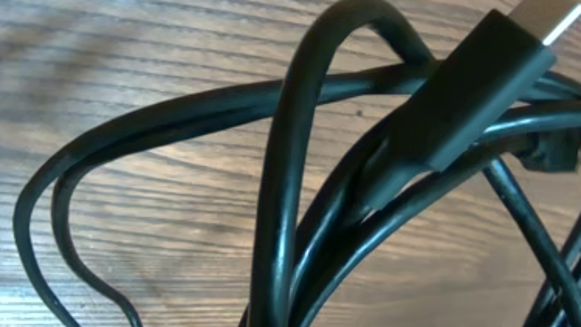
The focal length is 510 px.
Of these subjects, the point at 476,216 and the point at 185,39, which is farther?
the point at 476,216

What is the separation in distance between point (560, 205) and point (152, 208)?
0.356m

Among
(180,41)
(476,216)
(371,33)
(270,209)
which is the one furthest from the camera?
(476,216)

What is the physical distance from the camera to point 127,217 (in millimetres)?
242

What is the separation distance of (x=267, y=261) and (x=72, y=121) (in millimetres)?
172

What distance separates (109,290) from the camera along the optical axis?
0.245m

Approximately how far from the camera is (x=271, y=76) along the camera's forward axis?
258 millimetres

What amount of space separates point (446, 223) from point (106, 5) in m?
0.270

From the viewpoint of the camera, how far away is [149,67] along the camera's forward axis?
22.4cm

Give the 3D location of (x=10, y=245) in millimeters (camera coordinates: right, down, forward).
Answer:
(-126, 37, 216)

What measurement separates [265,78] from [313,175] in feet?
0.218

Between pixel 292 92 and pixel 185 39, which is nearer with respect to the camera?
pixel 292 92

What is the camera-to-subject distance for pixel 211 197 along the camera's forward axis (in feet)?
0.858

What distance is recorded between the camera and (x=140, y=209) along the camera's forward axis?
0.797 feet

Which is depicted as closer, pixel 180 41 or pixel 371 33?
pixel 180 41

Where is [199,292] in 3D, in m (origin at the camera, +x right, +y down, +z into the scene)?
(-0.052, 0.072, 0.277)

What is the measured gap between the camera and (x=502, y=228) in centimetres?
40.7

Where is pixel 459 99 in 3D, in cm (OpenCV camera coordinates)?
(2.4, -0.9, 7.5)

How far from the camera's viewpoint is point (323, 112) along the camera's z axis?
0.921 feet

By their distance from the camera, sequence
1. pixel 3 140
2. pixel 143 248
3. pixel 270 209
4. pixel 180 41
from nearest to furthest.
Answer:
pixel 270 209 < pixel 3 140 < pixel 180 41 < pixel 143 248

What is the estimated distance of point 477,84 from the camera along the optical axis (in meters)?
0.074

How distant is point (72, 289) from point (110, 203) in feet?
0.156
